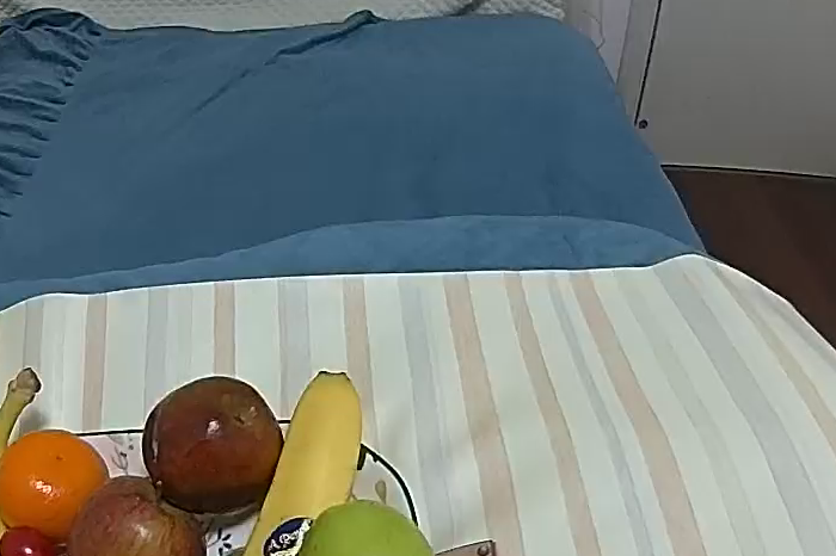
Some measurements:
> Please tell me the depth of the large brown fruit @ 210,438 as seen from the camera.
about 31.4 centimeters
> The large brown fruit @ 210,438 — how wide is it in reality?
about 6.2 centimeters
